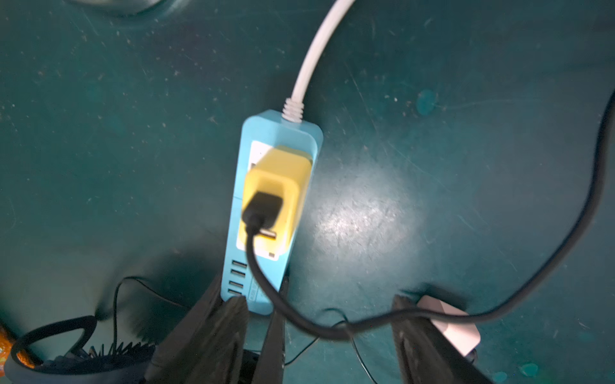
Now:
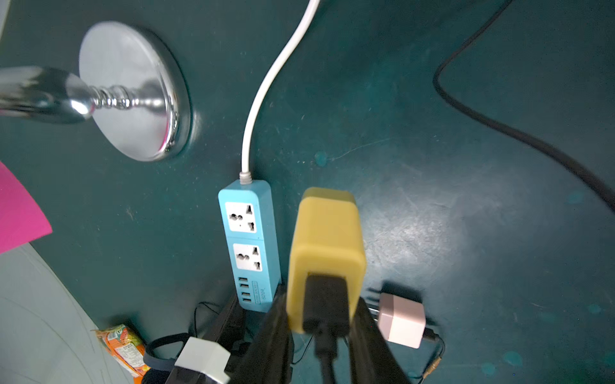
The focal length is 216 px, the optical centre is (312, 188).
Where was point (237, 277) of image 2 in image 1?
[230, 260]
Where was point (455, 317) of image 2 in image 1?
[494, 329]
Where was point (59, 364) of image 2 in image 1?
out of view
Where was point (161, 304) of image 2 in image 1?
[50, 272]
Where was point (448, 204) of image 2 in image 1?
[560, 206]
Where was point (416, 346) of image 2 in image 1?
hidden
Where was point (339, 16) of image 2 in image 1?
out of view
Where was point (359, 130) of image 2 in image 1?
[505, 74]
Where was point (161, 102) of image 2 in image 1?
out of view
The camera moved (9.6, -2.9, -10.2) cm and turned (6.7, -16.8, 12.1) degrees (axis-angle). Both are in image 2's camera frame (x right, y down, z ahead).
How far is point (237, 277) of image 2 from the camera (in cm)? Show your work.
In image 1: (230, 260)
Lens distortion: small
Without the rotation = (230, 260) rotated by (-6.7, 16.8, -12.1) degrees = (313, 294)
Shift in x = 313 - 237 = 76 px
Pixels from centre = 313 - 312 = 1 px
Depth = (focal length · move right - pixels from centre · move ahead) / shift = (216 · 9.6 - 1 · (-10.2)) / 76 = (2073.6 - (-10.2)) / 76 = 2083.8 / 76 = 27.4 cm
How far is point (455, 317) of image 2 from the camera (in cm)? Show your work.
In image 1: (494, 329)
Lens distortion: small, but non-square pixels can throw off triangulation
Depth by eye ≈ 23.3 cm
